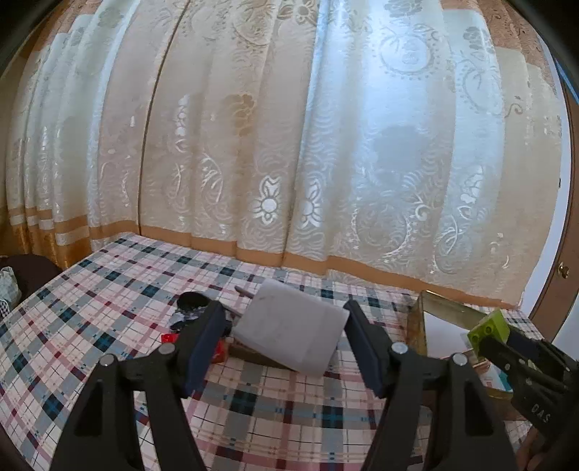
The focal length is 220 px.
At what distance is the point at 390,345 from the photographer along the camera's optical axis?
0.075 m

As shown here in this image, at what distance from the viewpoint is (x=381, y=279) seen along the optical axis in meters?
0.405

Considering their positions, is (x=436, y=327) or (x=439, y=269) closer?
(x=436, y=327)

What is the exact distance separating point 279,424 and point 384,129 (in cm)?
43.4

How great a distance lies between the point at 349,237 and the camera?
15.67 inches

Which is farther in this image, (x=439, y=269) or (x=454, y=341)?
(x=439, y=269)

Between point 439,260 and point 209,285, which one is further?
point 439,260

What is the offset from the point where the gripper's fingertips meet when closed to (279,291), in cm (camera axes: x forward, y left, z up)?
(-2.2, 0.2, 1.3)

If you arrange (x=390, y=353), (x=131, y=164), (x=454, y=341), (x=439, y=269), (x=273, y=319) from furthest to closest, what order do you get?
(x=439, y=269), (x=131, y=164), (x=454, y=341), (x=273, y=319), (x=390, y=353)

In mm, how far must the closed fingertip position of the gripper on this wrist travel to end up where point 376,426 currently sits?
166

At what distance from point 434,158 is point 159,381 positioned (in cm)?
41.8

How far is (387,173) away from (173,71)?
43.0 cm

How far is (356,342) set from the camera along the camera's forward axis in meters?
0.092

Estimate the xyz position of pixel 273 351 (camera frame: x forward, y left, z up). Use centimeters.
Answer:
(9.3, 0.5, -4.8)

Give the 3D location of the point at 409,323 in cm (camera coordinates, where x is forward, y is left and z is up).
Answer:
(30.1, -20.3, -12.2)

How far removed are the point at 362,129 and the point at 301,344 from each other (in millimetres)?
363

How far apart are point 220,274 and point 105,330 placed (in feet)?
0.678

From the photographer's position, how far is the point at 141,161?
0.347 metres

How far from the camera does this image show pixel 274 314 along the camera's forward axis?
0.102 meters

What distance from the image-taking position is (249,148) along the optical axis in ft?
1.079

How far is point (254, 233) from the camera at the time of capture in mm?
386

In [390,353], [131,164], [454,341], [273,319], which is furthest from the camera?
[131,164]

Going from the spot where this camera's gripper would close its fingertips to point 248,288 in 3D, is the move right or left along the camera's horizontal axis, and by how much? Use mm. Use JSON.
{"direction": "left", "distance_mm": 54}

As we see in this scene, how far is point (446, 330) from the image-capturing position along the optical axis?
0.939 feet

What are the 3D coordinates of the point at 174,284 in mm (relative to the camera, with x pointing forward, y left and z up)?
(301, 163, -54)

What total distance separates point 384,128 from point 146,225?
19.88 inches

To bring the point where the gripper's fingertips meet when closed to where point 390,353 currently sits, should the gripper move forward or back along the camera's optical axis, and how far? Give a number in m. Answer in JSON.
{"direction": "back", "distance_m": 0.059}
